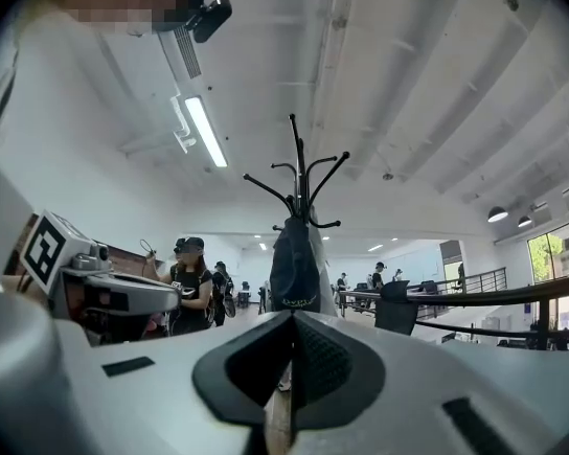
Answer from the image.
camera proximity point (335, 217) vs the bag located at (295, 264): the bag located at (295, 264)
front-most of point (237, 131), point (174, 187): point (237, 131)
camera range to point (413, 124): 1.97 metres
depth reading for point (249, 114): 2.12 metres
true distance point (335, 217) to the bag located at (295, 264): 3.56 metres
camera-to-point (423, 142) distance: 2.24 metres
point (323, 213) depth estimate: 3.67 metres
